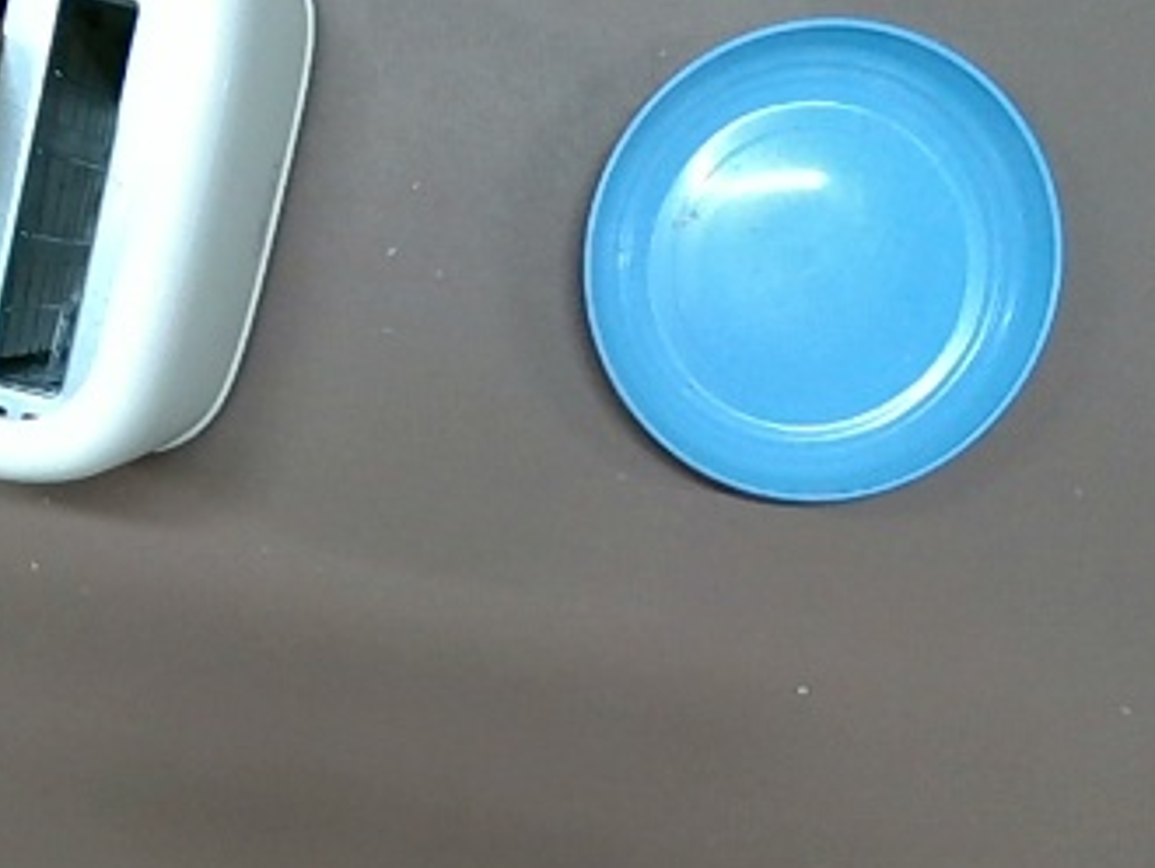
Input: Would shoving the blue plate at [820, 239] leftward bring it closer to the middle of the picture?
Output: yes
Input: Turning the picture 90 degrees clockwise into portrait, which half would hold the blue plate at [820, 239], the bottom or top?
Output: bottom
